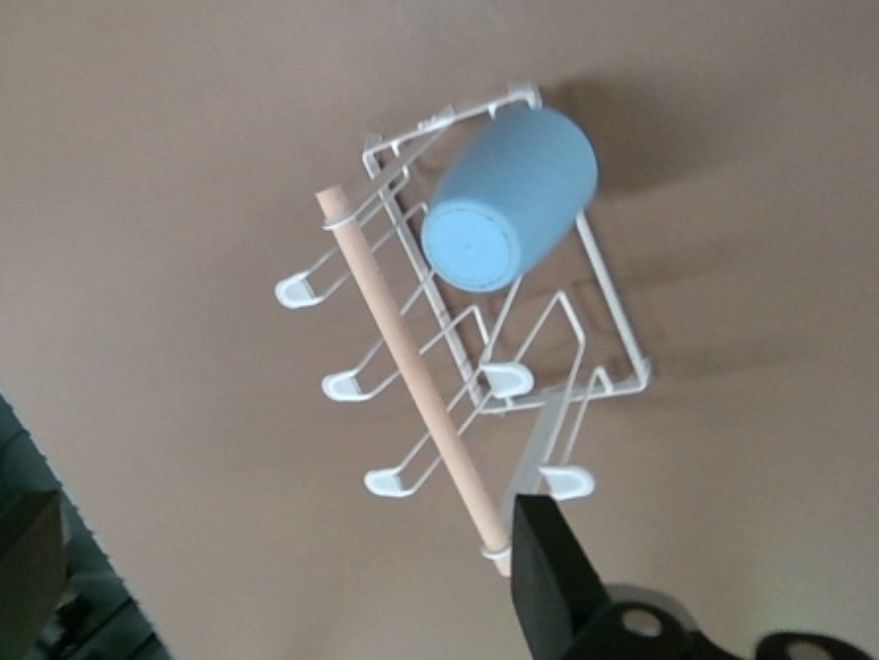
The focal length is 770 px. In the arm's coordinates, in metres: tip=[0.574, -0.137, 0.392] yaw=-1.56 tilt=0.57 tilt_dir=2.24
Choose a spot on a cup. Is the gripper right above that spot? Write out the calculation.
Cup: at (509, 199)
Spot straight below the gripper: (578, 139)
Offset right in the picture ≈ -0.015 m
Offset up in the picture ≈ -0.007 m
Picture right, in the arm's axes = (cos(yaw), sin(yaw)) = (cos(-1.56), sin(-1.56)) = (0.011, -1.000)
Picture up, in the arm's axes = (-sin(yaw), cos(yaw)) = (1.000, 0.011)
Move = offset right × picture right + offset up × picture up = -0.015 × (0.011, -1.000) + (-0.007) × (1.000, 0.011) = (-0.007, 0.015) m
New position = tip + move = (0.574, -0.137) + (-0.007, 0.015) = (0.567, -0.122) m
Distance to move = √((-0.007)² + 0.015²) = 0.017 m
Lined up (within 0.02 m)? 0.017 < 0.02, so yes
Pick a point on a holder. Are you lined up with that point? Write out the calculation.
Holder: at (393, 341)
Spot straight below the gripper: (578, 139)
Offset right in the picture ≈ -0.066 m
Offset up in the picture ≈ -0.087 m
Picture right, in the arm's axes = (cos(yaw), sin(yaw)) = (cos(-1.56), sin(-1.56)) = (0.011, -1.000)
Picture up, in the arm's axes = (-sin(yaw), cos(yaw)) = (1.000, 0.011)
Move = offset right × picture right + offset up × picture up = -0.066 × (0.011, -1.000) + (-0.087) × (1.000, 0.011) = (-0.088, 0.065) m
New position = tip + move = (0.574, -0.137) + (-0.088, 0.065) = (0.486, -0.072) m
Distance to move = √((-0.088)² + 0.065²) = 0.109 m
Lined up (within 0.02 m)? 0.109 ≥ 0.02, so no
